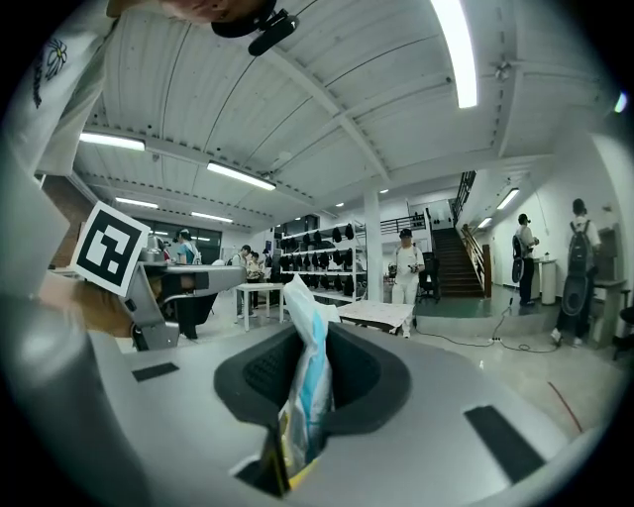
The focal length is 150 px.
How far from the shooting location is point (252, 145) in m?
1.824

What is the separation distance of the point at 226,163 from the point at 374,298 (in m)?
3.459

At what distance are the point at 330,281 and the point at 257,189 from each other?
253.4cm

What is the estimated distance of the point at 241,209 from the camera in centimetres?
403.1

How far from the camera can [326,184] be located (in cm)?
300.0

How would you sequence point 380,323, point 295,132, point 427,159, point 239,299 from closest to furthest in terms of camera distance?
point 380,323 → point 295,132 → point 427,159 → point 239,299

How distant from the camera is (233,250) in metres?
4.849

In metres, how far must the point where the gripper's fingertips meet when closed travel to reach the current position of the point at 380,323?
1.156

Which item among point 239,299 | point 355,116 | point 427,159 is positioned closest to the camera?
point 355,116

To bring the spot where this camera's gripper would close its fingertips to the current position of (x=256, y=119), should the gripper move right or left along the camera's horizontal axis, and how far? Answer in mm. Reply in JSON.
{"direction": "left", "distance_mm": 745}

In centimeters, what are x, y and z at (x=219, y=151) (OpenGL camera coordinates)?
(-152.6, 154.9, -182.4)

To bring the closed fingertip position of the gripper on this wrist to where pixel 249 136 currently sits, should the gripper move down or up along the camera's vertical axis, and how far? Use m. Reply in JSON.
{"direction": "up", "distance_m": 1.626}

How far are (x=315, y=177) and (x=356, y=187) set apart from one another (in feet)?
2.810

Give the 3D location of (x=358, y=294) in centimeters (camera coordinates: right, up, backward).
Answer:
(66.3, -72.4, -232.7)

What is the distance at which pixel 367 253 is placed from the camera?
2605mm

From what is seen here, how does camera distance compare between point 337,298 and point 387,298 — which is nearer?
point 337,298

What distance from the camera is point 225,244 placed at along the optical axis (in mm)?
4751

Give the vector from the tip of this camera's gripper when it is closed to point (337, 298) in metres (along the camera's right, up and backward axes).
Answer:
(0.340, -0.755, -2.302)

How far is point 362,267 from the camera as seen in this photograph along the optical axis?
257.9 centimetres

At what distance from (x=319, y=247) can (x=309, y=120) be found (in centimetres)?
205.5

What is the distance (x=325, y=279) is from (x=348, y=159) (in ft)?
6.806

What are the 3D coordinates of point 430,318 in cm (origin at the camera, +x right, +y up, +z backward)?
(177.6, -107.3, -189.4)

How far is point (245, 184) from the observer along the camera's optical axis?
2.830 m

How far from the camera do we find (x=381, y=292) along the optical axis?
2476 millimetres

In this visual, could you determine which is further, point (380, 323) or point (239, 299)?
point (239, 299)

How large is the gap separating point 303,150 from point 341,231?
1.460m
